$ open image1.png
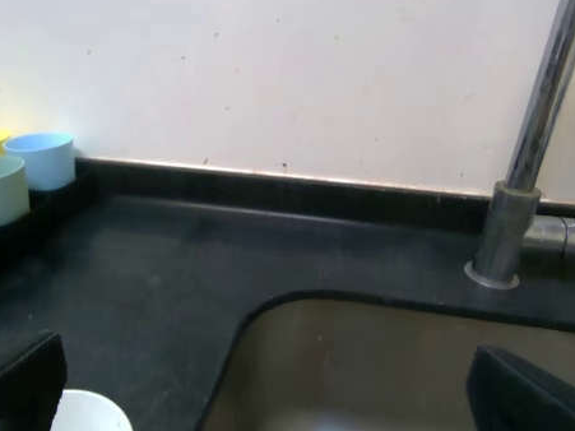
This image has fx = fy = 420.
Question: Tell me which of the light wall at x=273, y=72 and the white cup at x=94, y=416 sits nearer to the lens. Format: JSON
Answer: {"result": "white cup"}

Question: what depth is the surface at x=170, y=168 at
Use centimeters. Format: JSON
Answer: {"result_cm": 50.7}

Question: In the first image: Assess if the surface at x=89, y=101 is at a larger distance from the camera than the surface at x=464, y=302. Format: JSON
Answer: {"result": true}

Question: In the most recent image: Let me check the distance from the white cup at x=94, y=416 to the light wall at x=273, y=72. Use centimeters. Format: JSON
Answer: {"result_cm": 37.4}

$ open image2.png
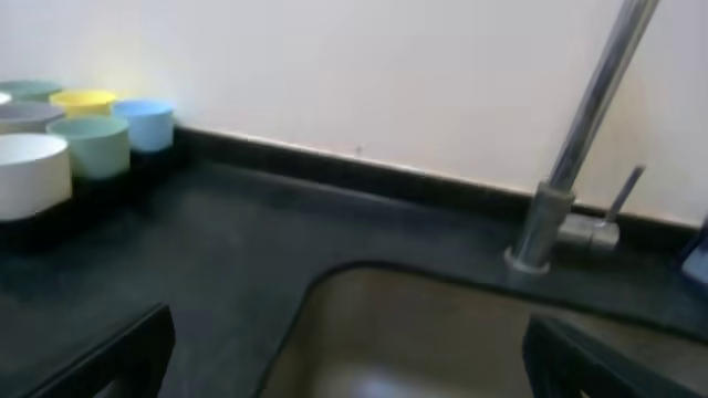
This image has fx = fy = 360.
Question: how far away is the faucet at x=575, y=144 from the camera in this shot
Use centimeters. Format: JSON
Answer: {"result_cm": 33.5}

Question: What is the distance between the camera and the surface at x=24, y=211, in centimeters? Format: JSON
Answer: {"result_cm": 32.1}

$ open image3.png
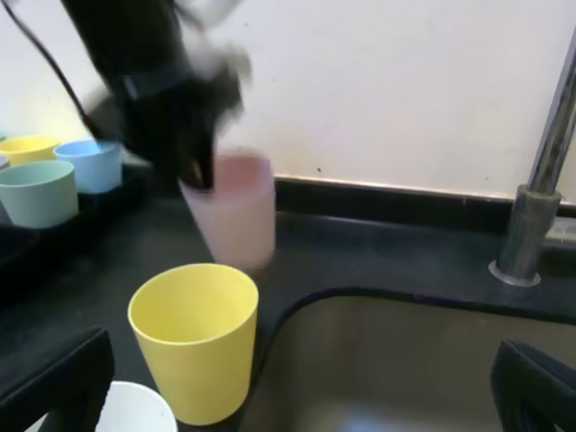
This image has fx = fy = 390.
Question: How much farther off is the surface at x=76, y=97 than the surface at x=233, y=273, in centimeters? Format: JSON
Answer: {"result_cm": 26.6}

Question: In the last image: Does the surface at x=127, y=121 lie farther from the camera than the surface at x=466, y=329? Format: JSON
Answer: {"result": false}

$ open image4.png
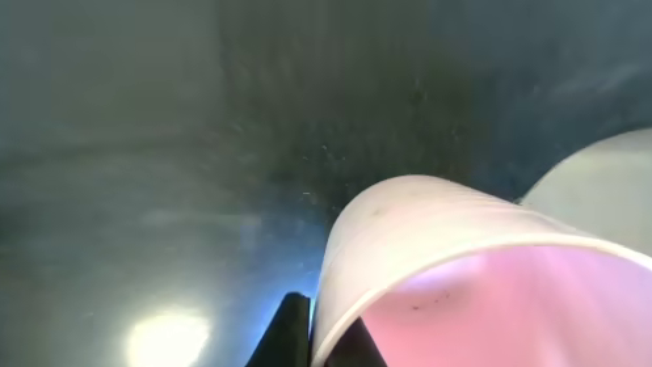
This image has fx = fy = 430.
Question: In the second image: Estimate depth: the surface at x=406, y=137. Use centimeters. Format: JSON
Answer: {"result_cm": 47.0}

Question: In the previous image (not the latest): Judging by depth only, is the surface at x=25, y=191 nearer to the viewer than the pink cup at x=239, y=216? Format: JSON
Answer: {"result": false}

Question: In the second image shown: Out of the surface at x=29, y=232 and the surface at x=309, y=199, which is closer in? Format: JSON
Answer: {"result": "surface at x=29, y=232"}

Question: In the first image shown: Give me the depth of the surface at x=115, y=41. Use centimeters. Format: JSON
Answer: {"result_cm": 46.4}

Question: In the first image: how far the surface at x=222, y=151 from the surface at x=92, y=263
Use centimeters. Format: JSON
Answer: {"result_cm": 19.4}

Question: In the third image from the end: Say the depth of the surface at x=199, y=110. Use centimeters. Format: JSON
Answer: {"result_cm": 51.5}

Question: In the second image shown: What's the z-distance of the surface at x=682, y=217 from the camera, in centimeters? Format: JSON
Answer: {"result_cm": 44.9}

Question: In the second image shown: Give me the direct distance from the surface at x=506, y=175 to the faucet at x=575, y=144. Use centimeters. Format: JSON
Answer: {"result_cm": 13.1}

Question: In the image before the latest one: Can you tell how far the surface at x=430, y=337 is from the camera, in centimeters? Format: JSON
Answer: {"result_cm": 36.4}

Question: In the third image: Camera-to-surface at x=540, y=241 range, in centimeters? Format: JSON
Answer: {"result_cm": 34.9}

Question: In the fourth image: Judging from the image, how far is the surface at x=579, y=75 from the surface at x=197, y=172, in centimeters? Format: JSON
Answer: {"result_cm": 17.2}

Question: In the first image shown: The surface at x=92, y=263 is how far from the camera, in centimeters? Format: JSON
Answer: {"result_cm": 40.7}

